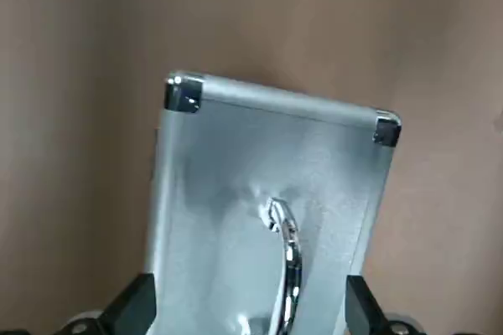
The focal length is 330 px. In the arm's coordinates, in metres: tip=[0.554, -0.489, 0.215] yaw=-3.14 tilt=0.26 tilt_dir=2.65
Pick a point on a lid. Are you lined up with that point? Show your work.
Lid: at (268, 212)
Spot straight below the gripper: (238, 233)
Error right in the picture ~ 0.019 m
Error up in the picture ~ 0.014 m
Picture right, in the arm's axes = (cos(yaw), sin(yaw)) = (cos(-3.14), sin(-3.14)) = (-1.000, -0.002)
Picture up, in the arm's axes = (-sin(yaw), cos(yaw)) = (0.002, -1.000)
Move = error right * picture right + error up * picture up = 0.019 * (-1.000, -0.002) + 0.014 * (0.002, -1.000) = (-0.019, -0.014) m
Target = tip + move = (0.554, -0.489) + (-0.019, -0.014) = (0.535, -0.503) m
Distance to move = sqrt((-0.019)**2 + (-0.014)**2) = 0.024 m
Lined up (within 0.02 m)? 0.024 >= 0.02, so no
